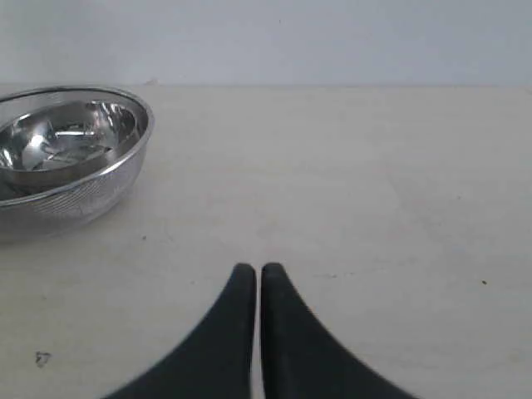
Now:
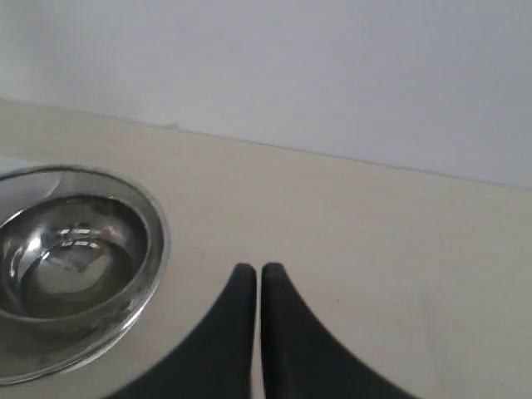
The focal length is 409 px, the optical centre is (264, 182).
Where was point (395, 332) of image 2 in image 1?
[360, 175]
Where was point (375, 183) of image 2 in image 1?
[333, 95]
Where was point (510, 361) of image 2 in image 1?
[464, 180]
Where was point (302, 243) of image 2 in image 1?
[273, 136]
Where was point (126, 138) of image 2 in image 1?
hidden
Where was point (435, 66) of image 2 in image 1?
out of view
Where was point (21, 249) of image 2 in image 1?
[21, 144]
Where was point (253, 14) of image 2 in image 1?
out of view
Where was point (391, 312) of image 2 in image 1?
[356, 164]
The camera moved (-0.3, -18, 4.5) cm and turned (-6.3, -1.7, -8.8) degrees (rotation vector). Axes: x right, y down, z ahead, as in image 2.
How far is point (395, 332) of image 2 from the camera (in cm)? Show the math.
Same point in image 1: (360, 175)
Lens distortion: small
With the camera's turn undone = (360, 175) rotated by (6.3, 1.7, 8.8) degrees = (377, 146)
Parallax in y = 146 − 332 = -186 px
Pixels from centre = 146 − 182 = -36 px
Depth = (focal length × move down − pixels from centre × move ahead) / parallax = (409 × (-18) − (-36) × 4.5) / (-186) = (-7362 − (-162)) / (-186) = -7200 / (-186) = 38.7 cm
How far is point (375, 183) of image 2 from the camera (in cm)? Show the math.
Same point in image 1: (333, 95)
Lens distortion: small
With the camera's turn undone = (333, 95) rotated by (6.3, 1.7, 8.8) degrees = (364, 59)
Parallax in y = 59 − 183 = -124 px
Pixels from centre = 59 − 182 = -123 px
Depth = (focal length × move down − pixels from centre × move ahead) / parallax = (409 × (-18) − (-123) × 4.5) / (-124) = (-7362 − (-553.5)) / (-124) = -6808.5 / (-124) = 54.9 cm
